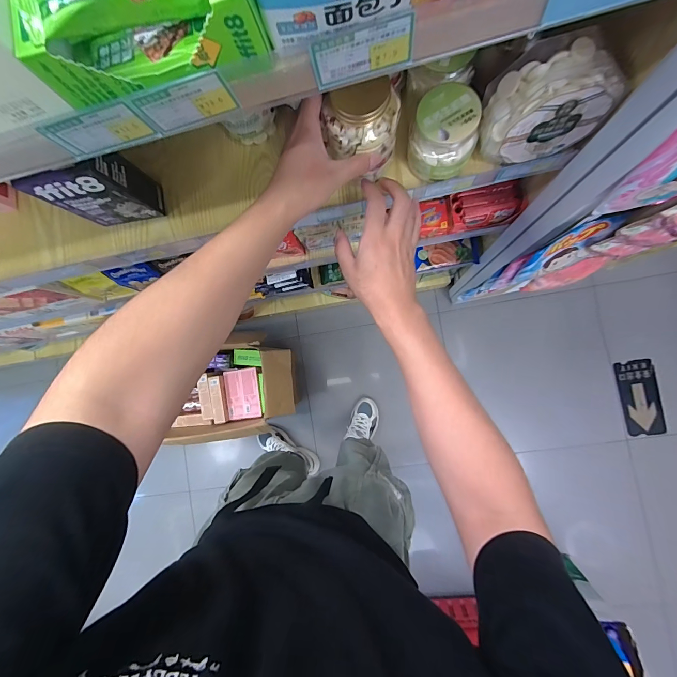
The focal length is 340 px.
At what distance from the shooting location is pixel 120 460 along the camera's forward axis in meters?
0.224

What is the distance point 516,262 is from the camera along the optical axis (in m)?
0.625

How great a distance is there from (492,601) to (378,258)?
0.343 m

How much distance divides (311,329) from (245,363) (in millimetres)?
367

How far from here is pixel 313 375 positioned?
150.5cm

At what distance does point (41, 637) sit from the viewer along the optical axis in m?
0.161

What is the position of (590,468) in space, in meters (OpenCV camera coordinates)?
(1.105, 0.570, 1.498)

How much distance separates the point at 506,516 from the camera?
31.8cm

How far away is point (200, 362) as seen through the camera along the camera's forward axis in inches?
12.13

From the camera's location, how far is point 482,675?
0.233 m

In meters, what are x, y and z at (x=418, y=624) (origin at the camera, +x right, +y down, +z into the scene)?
(0.066, 0.235, 0.281)

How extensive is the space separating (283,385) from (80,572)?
93.1cm

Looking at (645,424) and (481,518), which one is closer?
(481,518)

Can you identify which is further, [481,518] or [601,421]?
[601,421]

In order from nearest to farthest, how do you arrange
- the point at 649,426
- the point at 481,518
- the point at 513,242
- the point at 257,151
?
the point at 481,518, the point at 257,151, the point at 513,242, the point at 649,426

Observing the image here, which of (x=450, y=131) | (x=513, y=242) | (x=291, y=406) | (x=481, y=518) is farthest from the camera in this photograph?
(x=291, y=406)

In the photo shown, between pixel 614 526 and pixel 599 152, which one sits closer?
pixel 599 152

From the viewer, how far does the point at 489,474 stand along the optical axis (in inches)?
13.26

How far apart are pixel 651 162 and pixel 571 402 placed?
1578mm

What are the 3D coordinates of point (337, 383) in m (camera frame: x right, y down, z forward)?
(-0.006, 0.194, 1.485)

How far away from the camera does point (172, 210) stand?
0.530 m

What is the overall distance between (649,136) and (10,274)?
35.65 inches

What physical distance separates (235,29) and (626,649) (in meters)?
1.557
